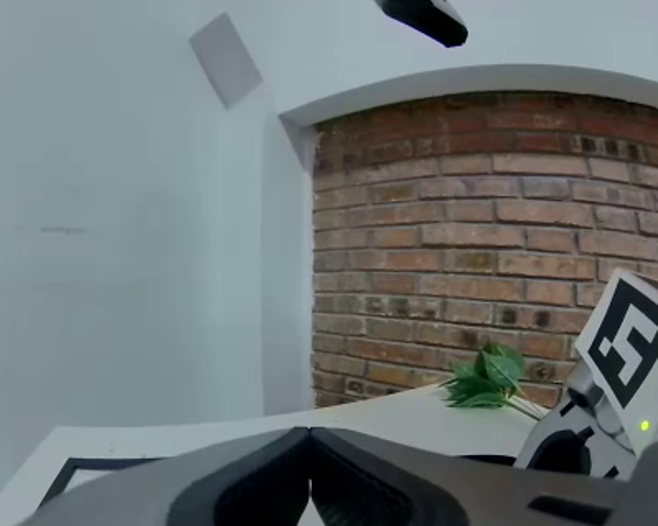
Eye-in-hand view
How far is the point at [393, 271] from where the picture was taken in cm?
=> 62.3 cm
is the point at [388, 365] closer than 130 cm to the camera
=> Yes
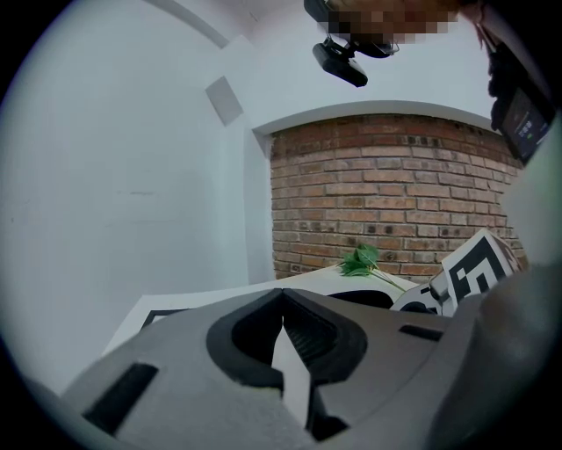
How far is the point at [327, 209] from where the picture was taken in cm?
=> 60.6 cm
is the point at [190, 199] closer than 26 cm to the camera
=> No
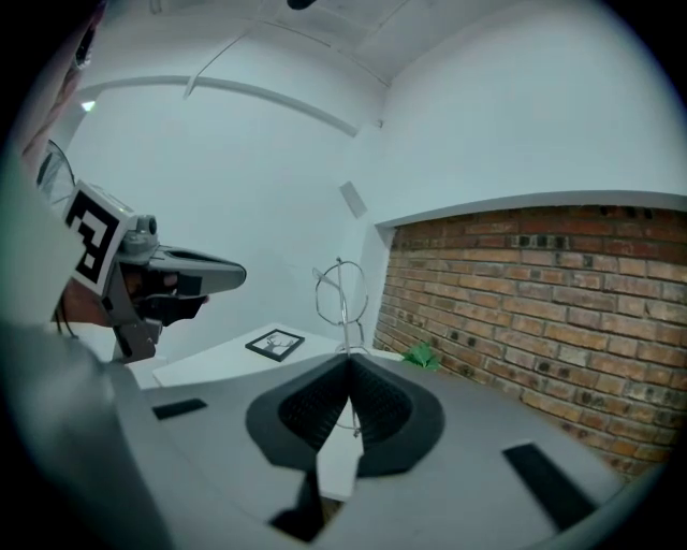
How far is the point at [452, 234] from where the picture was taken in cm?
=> 68.2 cm
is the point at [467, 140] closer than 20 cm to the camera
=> No
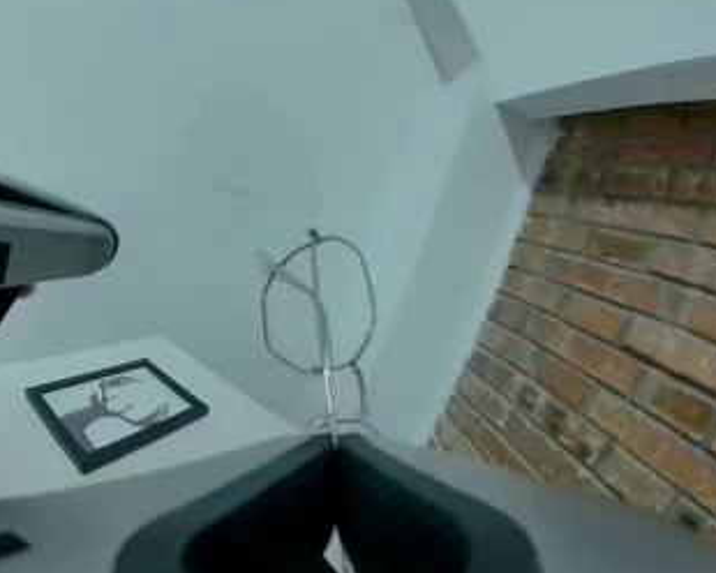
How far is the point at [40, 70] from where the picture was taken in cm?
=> 47.2 cm
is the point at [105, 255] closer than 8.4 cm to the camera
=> No
